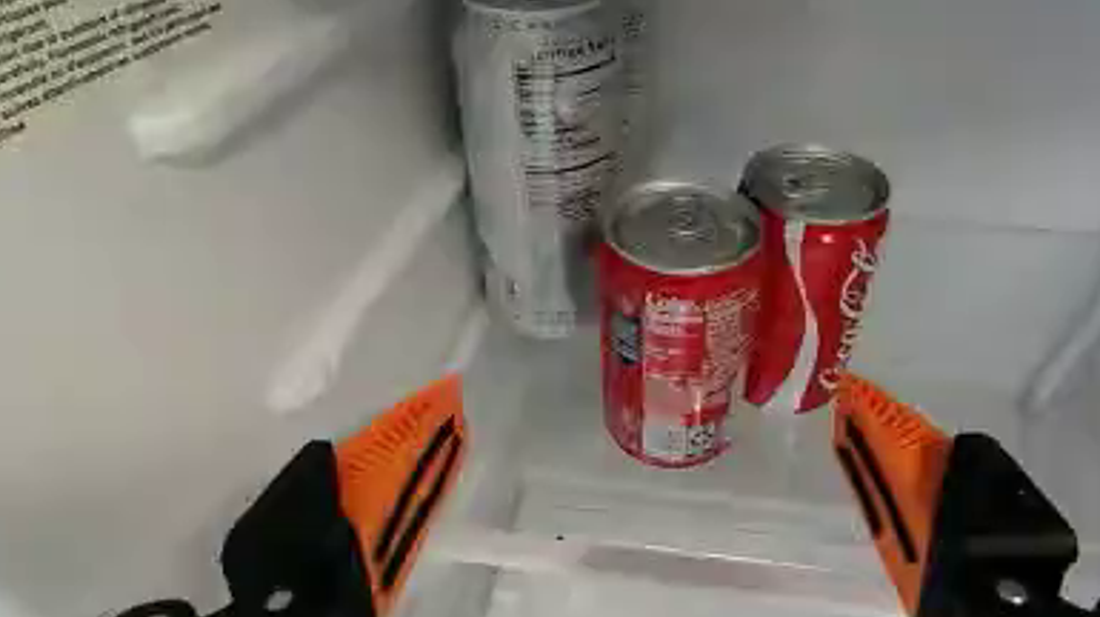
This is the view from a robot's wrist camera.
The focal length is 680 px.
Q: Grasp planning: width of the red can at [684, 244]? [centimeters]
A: 5.3 cm
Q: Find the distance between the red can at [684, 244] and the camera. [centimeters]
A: 23.2 cm
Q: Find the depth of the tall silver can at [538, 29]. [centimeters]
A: 24.5 cm
